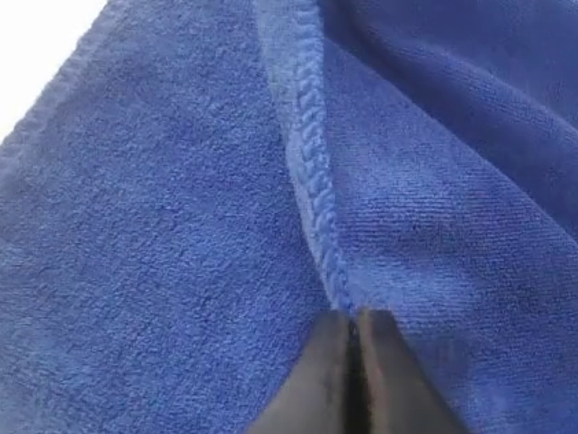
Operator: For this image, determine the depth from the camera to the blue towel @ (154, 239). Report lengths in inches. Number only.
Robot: 8.0
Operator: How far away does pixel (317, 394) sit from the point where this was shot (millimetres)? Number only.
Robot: 89
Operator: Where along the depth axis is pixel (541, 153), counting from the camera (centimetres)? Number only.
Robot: 20.3
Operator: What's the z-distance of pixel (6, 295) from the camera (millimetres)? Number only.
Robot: 197
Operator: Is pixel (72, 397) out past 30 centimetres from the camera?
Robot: no
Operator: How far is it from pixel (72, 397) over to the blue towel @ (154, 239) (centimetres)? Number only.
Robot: 4.7
